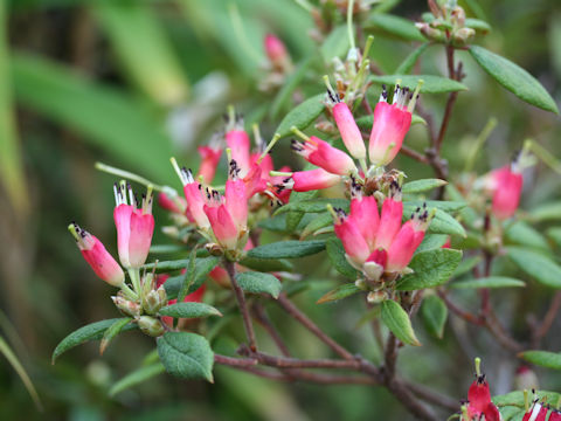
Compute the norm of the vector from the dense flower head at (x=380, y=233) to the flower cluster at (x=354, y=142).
2.7 centimetres

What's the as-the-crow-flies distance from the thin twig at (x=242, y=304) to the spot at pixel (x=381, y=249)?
They're about 4.7 centimetres apart.

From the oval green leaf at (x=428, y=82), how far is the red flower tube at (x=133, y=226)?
That's roughly 8.9 centimetres.

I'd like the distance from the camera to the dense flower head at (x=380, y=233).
About 25.2 centimetres.

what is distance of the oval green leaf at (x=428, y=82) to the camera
Depth: 27.9 centimetres.

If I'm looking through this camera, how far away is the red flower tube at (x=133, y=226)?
Maybe 26.9 centimetres.

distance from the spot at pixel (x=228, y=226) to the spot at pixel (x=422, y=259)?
They're about 5.0 centimetres apart.

